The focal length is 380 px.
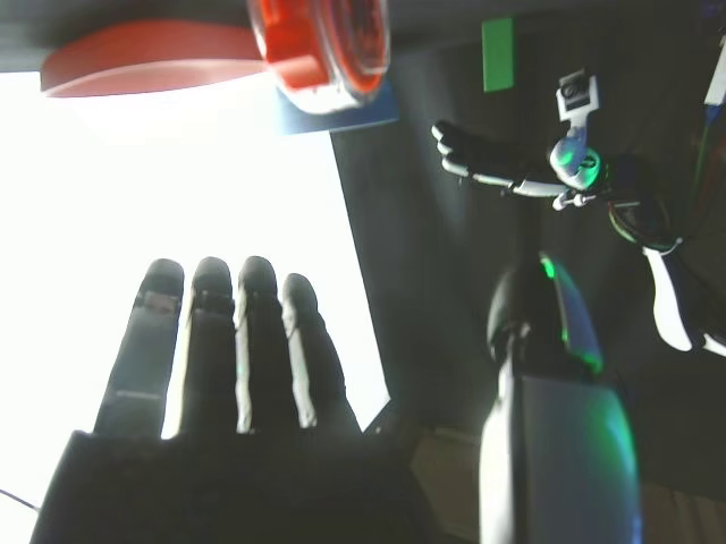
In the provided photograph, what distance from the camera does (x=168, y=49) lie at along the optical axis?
0.731ft

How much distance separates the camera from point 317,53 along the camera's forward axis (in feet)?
0.383

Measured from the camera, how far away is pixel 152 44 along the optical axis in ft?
0.727

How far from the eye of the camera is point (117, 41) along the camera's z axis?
0.224 m

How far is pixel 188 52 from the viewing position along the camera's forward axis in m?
0.227
